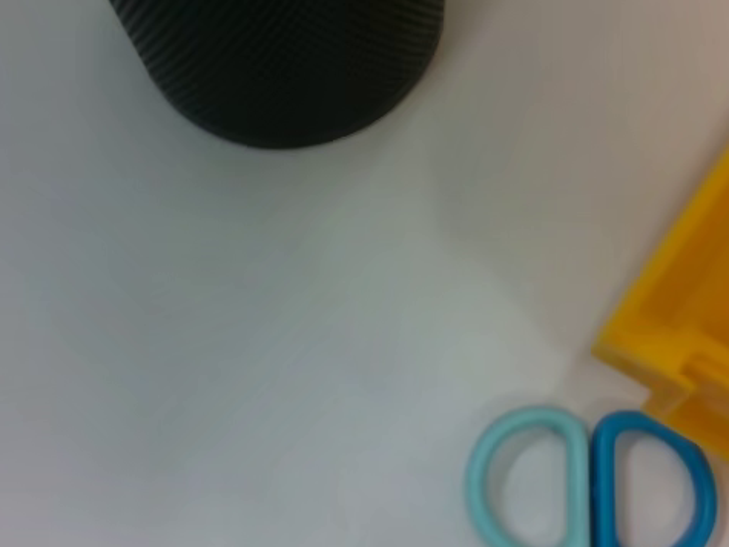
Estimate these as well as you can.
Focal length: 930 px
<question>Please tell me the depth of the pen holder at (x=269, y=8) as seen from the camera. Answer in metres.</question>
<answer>0.173</answer>
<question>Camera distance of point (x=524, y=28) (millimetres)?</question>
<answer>233</answer>
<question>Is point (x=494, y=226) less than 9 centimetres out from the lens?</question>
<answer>no</answer>
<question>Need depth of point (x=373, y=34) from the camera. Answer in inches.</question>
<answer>7.6</answer>
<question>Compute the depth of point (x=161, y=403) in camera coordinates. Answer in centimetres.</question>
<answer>21.2</answer>
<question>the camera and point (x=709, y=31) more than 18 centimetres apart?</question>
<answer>yes</answer>
